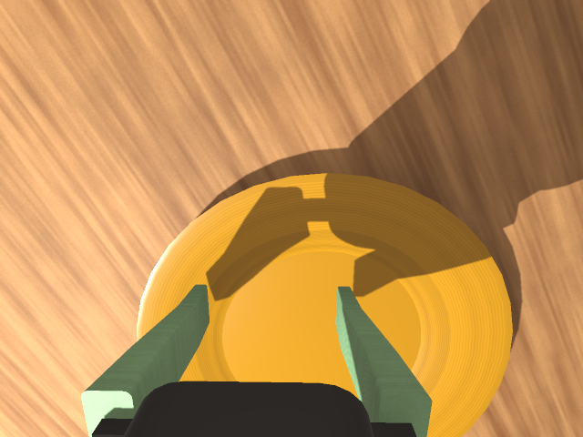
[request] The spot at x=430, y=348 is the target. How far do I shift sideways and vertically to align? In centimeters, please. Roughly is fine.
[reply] 8 centimetres right; 3 centimetres down.
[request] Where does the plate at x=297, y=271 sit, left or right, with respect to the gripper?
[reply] Right.
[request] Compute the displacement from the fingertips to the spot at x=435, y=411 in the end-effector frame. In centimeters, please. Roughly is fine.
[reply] 9 centimetres right; 7 centimetres down; 1 centimetre forward.
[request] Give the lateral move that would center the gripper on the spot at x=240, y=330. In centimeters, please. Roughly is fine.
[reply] 2 centimetres left.
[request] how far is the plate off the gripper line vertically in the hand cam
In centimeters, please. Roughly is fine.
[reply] 1 centimetre up.
